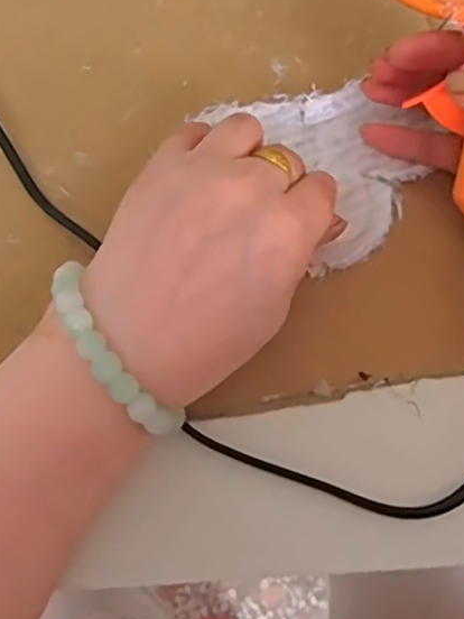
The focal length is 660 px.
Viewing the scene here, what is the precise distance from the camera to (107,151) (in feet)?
1.035

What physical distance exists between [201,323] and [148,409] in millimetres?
34

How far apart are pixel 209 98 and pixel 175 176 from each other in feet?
0.333

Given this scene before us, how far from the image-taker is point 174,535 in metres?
0.270

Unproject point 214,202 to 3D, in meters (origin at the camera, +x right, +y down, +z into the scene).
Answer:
(-0.006, -0.039, 0.235)

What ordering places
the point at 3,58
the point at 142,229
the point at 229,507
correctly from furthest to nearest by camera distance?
the point at 3,58 > the point at 229,507 > the point at 142,229

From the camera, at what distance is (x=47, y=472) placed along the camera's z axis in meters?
0.229

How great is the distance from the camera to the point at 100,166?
313mm

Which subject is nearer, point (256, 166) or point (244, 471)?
point (256, 166)

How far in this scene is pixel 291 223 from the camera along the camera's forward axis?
0.243 m

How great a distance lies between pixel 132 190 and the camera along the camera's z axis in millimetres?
256

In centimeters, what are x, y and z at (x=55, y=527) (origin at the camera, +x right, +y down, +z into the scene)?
(-6.0, 7.1, 23.6)

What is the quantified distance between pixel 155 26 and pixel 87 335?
0.197 m

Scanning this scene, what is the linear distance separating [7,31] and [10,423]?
214 millimetres

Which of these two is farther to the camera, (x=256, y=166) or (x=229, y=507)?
(x=229, y=507)

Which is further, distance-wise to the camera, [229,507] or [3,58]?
[3,58]

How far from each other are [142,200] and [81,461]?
0.094 m

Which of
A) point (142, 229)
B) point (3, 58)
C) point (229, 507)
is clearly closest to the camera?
point (142, 229)

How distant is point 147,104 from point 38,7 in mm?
87

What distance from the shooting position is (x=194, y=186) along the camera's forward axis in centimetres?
24.1

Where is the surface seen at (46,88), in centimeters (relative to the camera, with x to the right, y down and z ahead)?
(-9.6, -11.3, 32.2)

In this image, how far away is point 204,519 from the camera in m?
0.274

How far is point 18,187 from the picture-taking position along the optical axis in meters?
0.303
